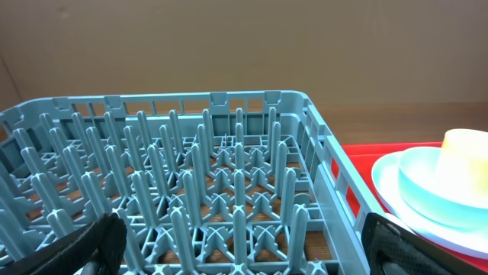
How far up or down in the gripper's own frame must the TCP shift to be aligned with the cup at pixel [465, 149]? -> Down 5.8 cm
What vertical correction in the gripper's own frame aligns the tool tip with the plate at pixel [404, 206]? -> Down 14.1 cm
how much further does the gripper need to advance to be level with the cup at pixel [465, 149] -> About 16.7 cm
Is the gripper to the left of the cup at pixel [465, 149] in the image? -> Yep
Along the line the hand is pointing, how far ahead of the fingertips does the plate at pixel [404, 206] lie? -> About 16.9 cm
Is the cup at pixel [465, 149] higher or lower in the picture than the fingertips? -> Higher
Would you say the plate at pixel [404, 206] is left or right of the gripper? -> Right
